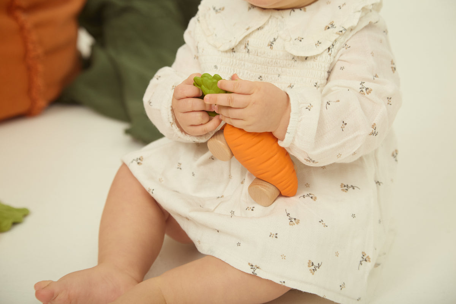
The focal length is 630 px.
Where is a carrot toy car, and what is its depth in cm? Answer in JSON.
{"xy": [252, 154], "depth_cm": 72.0}
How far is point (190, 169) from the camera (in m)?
0.846
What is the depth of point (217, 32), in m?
0.854
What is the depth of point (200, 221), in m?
0.756
